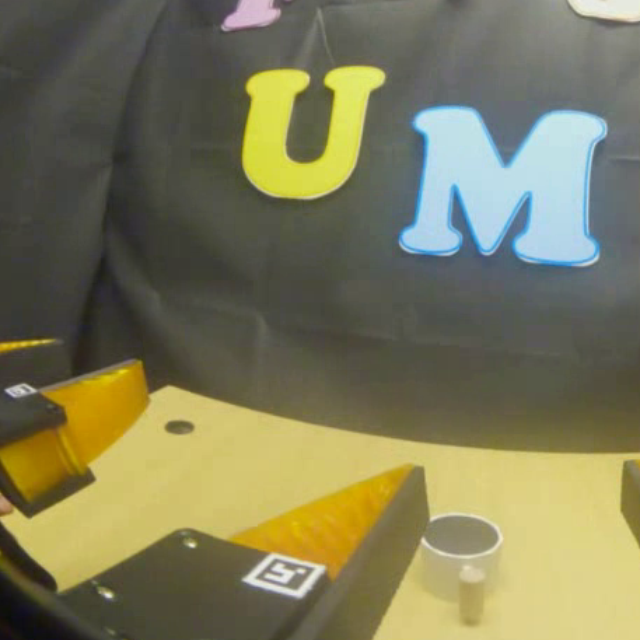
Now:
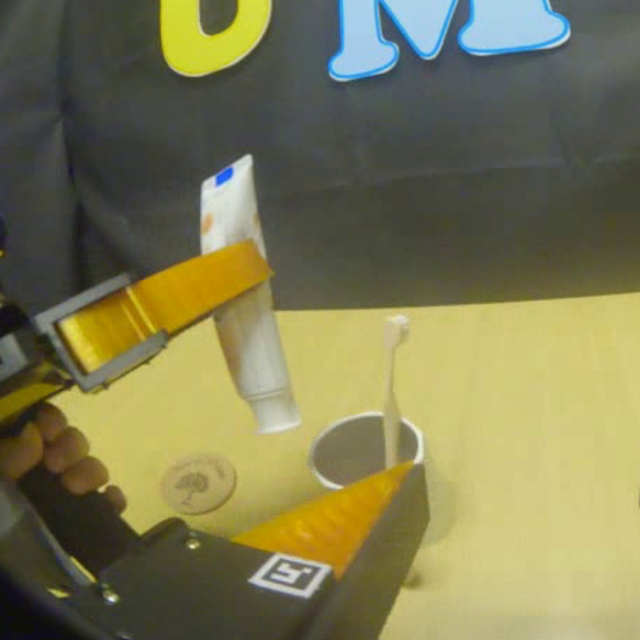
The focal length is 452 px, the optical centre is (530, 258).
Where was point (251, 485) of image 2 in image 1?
hidden
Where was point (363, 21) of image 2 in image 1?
[438, 204]
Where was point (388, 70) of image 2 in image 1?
[450, 254]
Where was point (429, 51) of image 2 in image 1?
[487, 247]
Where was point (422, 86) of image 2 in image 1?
[474, 274]
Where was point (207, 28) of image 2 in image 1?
[293, 153]
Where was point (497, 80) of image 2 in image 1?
[535, 283]
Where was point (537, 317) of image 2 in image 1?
[534, 467]
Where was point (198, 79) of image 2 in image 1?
[271, 198]
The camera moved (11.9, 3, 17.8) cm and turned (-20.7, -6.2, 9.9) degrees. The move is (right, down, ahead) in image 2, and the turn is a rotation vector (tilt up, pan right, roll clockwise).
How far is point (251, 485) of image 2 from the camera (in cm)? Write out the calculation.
Match in image 1: hidden, so can't triangulate
Estimated depth: about 29.2 cm
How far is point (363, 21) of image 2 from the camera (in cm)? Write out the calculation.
Match in image 1: (438, 204)
Lens distortion: too large to triangulate
Estimated depth: about 53.2 cm
